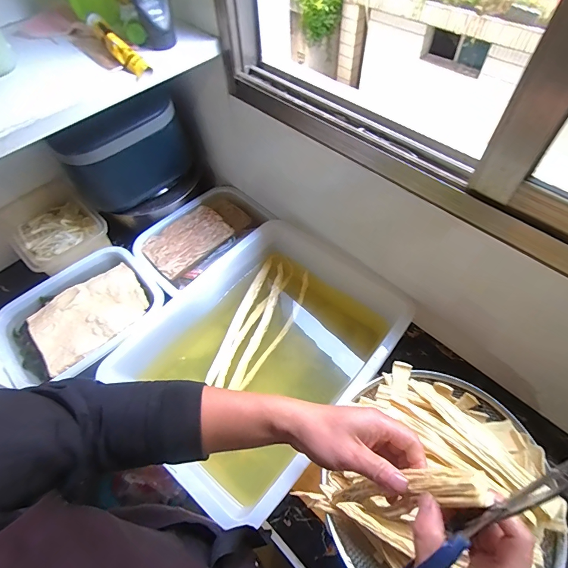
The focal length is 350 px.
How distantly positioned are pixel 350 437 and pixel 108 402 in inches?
9.10

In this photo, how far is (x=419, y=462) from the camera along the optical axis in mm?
324

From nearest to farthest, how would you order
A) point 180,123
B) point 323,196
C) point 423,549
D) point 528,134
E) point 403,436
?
point 423,549, point 403,436, point 528,134, point 180,123, point 323,196

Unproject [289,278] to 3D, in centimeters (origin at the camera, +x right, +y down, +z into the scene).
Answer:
(1.1, -1.1, 77.9)

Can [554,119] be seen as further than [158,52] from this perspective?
No

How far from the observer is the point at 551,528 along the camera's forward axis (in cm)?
40.2

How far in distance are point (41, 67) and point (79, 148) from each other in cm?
12.8

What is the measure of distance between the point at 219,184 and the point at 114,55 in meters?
0.376

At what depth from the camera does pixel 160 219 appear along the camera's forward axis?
0.810m

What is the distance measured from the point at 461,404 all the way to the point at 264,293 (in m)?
0.424

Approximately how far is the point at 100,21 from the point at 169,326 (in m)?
0.491

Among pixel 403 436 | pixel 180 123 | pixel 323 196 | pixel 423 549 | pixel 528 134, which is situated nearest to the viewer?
pixel 423 549

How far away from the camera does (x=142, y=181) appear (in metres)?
0.735

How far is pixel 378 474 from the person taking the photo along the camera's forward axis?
12.51 inches

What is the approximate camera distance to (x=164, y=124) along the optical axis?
68.0 cm

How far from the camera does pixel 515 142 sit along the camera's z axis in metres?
0.389

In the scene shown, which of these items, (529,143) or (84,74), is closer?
(529,143)

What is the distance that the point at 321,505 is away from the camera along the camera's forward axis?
0.430m

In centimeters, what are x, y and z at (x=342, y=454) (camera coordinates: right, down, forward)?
(5.3, 15.4, 31.8)

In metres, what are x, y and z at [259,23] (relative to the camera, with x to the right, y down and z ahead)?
(-0.039, -0.424, 0.573)

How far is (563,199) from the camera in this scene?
40.5 cm

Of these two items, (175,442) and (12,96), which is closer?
(175,442)

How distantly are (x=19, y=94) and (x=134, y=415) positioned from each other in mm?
495
